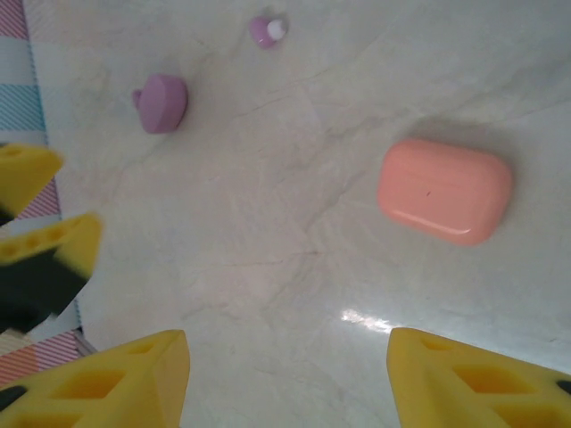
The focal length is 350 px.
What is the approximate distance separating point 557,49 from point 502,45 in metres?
0.020

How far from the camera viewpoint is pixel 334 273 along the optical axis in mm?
240

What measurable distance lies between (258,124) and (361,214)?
0.107m

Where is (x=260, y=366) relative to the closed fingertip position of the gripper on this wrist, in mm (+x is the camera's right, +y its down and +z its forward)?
(-21, 102, 225)

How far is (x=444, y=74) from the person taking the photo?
0.561 feet

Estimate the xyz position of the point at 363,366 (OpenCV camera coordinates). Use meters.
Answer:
(0.056, 0.102, 0.237)

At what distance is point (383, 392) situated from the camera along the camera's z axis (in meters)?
0.229

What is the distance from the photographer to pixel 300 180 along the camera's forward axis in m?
0.246

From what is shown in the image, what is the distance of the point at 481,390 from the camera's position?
0.234ft

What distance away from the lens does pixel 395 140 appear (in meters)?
0.194

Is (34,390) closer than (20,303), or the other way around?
(34,390)

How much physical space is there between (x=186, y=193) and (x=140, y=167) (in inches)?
3.84

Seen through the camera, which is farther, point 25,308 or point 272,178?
point 272,178

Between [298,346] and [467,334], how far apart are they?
0.133 metres

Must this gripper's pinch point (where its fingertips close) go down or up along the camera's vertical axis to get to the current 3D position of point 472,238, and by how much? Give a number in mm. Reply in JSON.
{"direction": "up", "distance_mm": 24}

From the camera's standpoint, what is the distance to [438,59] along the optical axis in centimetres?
17.2

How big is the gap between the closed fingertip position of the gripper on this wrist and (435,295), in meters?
0.132

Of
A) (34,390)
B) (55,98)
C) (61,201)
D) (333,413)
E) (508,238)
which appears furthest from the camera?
(61,201)

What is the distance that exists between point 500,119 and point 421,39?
0.185 ft

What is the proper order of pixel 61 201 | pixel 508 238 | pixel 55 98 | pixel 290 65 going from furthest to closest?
pixel 61 201 → pixel 55 98 → pixel 290 65 → pixel 508 238

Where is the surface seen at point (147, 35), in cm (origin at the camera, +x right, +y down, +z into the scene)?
(-13.5, -18.2, 35.1)

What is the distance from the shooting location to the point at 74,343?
0.783 metres

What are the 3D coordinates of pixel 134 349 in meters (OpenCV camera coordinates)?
(-0.033, 0.030, 0.078)

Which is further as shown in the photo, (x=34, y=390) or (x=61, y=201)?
(x=61, y=201)

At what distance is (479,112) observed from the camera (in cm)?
16.4

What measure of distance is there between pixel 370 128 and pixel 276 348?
0.196 meters

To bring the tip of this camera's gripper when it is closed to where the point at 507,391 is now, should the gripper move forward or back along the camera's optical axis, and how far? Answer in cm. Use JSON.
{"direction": "back", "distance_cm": 2.6}
